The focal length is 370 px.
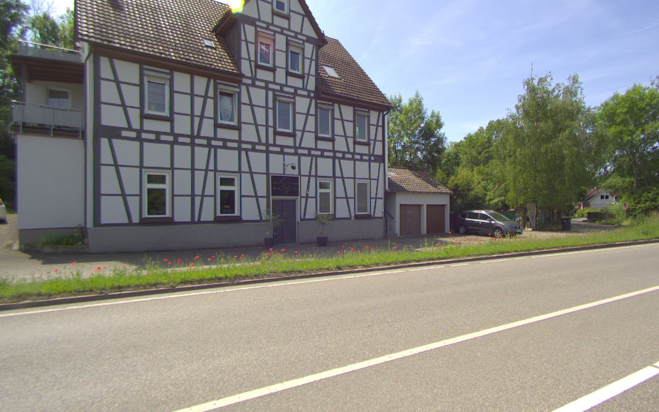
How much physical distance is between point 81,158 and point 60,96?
587cm

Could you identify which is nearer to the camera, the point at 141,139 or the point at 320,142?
the point at 141,139

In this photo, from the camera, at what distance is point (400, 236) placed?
23.0 metres

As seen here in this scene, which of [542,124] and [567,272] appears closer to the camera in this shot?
[567,272]

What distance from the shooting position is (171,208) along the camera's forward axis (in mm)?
16626

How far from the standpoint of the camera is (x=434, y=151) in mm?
32616

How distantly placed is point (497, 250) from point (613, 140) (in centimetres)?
3987

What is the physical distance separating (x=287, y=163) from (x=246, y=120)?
297 cm

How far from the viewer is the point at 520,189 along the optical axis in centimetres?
3209

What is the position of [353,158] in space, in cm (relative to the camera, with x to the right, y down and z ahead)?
(146, -284, 2267)

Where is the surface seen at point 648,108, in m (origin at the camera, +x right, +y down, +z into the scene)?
(31.60, -9.26, 36.09)

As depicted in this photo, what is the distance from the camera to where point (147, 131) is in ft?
52.8

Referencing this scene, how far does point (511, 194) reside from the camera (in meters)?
31.6

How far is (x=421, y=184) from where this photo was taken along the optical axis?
2680cm

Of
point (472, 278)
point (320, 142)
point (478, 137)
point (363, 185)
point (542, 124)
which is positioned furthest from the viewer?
point (478, 137)

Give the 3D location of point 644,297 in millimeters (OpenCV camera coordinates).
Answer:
(5200, 1455, 6028)

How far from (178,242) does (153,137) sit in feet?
14.8

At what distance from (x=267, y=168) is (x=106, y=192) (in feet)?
24.1

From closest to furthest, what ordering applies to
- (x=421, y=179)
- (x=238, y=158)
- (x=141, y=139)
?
1. (x=141, y=139)
2. (x=238, y=158)
3. (x=421, y=179)

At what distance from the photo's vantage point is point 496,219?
982 inches

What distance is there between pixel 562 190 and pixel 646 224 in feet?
26.6

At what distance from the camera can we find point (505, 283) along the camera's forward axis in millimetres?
7100

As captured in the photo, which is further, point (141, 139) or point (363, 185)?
point (363, 185)
